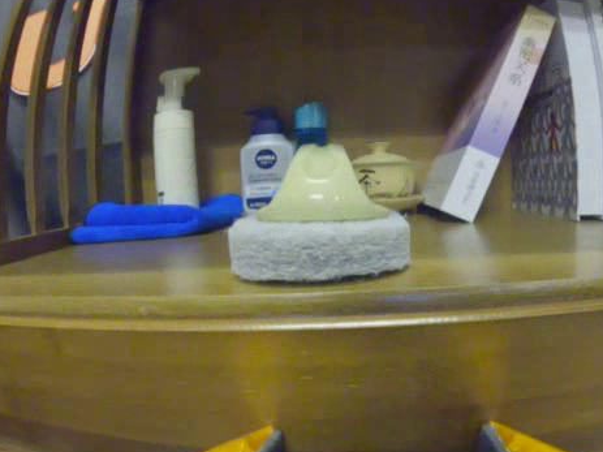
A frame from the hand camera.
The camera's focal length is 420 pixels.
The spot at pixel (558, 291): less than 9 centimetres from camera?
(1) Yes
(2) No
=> 2
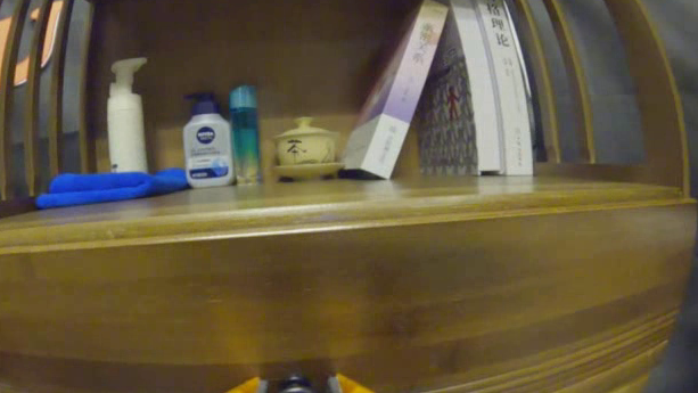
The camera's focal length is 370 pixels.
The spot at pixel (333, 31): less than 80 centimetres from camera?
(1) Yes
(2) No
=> 1
